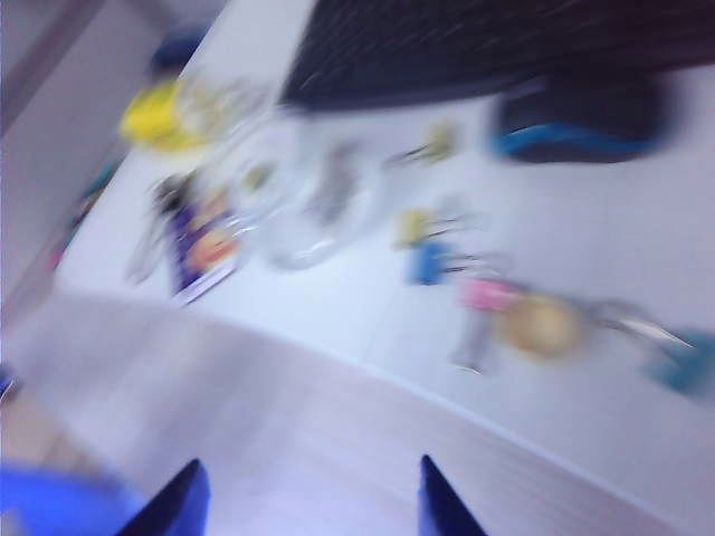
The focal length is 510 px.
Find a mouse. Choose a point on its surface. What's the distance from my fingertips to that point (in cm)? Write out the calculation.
Where the fingertips would meet: at (316, 464), depth ≈ 9.6 cm
Mouse: at (562, 116), depth ≈ 25.9 cm
Ahead = object depth - fingertip depth = 25.9 - 9.6 = 16.3 cm
Right of the fingertips ≈ 11.0 cm
Down from the fingertips ≈ -11.3 cm
Total distance = √(ahead² + right² + down²) = √(16.3² + 11.0² + (-11.3)²) = 22.7 cm
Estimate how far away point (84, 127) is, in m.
0.781
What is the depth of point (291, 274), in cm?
36.4
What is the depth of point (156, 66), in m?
0.848
